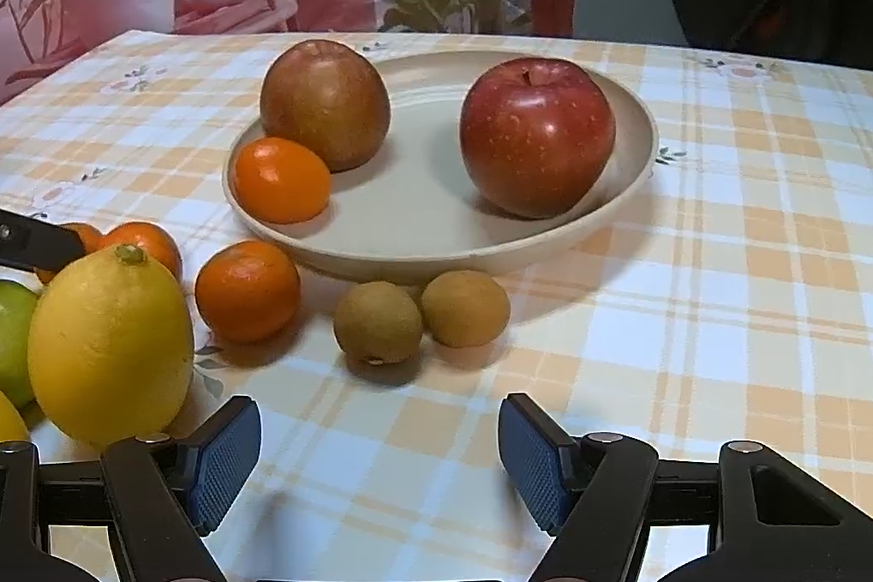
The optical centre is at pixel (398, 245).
Q: pos of the red apple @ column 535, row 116 relative to cam, x right, y down, z forward, in inches
A: 2.2, -2.0, 8.6
